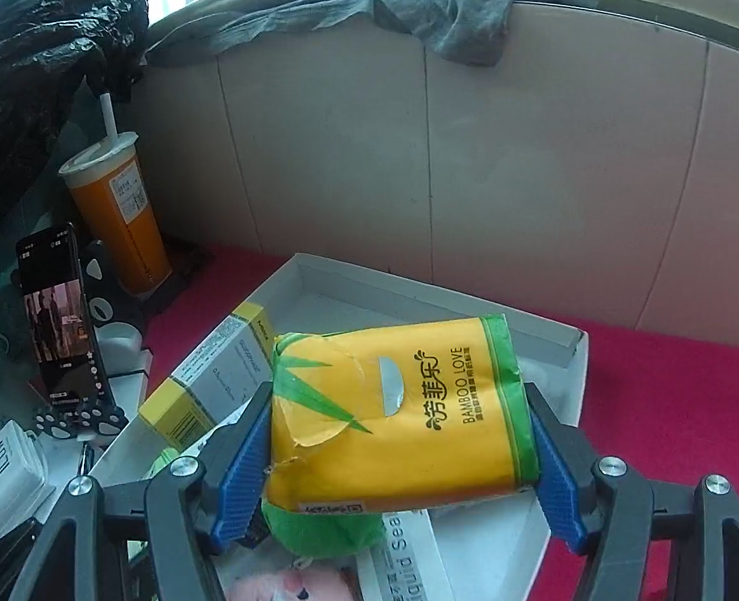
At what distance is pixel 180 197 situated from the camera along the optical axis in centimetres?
42.9

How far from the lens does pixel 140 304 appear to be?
0.29 metres

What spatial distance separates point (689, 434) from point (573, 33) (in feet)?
0.95

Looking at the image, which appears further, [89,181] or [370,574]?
[89,181]

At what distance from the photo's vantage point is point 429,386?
0.10 metres

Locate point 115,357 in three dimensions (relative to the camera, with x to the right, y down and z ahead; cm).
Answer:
(-21.7, 5.0, 28.1)

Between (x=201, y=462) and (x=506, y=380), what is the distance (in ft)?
0.26

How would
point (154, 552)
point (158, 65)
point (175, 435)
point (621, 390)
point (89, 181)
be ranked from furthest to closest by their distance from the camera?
1. point (158, 65)
2. point (89, 181)
3. point (621, 390)
4. point (175, 435)
5. point (154, 552)

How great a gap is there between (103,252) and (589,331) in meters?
0.40

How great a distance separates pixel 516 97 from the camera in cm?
22.3

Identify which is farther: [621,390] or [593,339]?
[593,339]

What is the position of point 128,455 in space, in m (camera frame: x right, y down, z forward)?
(-0.169, 0.108, 0.220)

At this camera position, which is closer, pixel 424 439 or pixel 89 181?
pixel 424 439

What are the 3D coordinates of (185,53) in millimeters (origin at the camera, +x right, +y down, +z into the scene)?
(-180, -230, 288)

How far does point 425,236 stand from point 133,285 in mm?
300

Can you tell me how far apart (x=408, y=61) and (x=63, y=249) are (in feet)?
0.96

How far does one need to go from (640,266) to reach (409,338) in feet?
0.83

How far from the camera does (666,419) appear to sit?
0.717 ft

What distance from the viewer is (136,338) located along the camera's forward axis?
0.29m

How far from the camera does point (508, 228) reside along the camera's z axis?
0.29 meters

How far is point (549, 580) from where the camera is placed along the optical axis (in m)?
0.16

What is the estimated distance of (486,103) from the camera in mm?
235

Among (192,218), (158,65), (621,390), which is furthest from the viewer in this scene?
(192,218)
